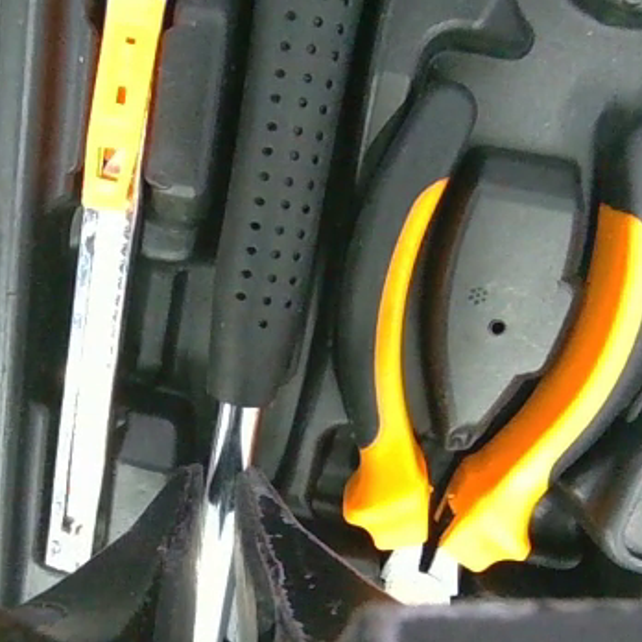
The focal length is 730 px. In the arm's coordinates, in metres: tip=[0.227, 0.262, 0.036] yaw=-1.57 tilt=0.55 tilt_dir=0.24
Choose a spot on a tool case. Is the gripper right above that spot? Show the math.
Tool case: pixel (580, 41)
Spot straight below the gripper: (220, 473)
Error right in the image ≈ 0.064 m
Error up in the image ≈ 0.084 m
Image right, in the arm's axes = (cos(yaw), sin(yaw)) = (cos(-1.57), sin(-1.57)) = (0.001, -1.000)
Image up, in the arm's axes = (-sin(yaw), cos(yaw)) = (1.000, 0.001)
Move = error right × image right + error up × image up = 0.064 × (0.001, -1.000) + 0.084 × (1.000, 0.001) = (0.084, -0.064) m
New position = tip + move = (0.227, 0.262) + (0.084, -0.064) = (0.311, 0.198) m
Length of the move = √(0.084² + (-0.064)²) = 0.106 m
Lined up (within 0.02 m)? 0.106 ≥ 0.02, so no
